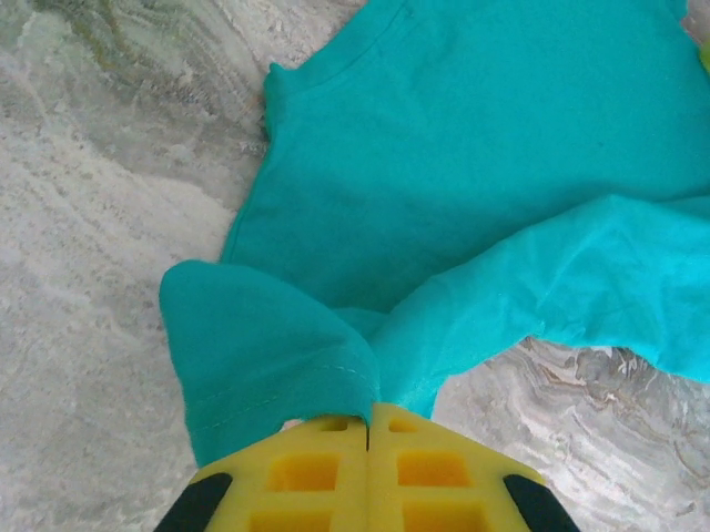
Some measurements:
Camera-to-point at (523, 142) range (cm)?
26.5 centimeters
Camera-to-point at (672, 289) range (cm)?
29.7 centimeters
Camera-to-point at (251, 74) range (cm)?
19.9 centimeters
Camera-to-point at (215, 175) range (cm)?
18.8 centimeters
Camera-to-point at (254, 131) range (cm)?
19.7 centimeters
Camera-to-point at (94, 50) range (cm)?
17.2 centimeters
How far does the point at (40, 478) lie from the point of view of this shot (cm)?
15.3 centimeters
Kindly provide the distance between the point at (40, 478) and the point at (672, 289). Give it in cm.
36.4 centimeters
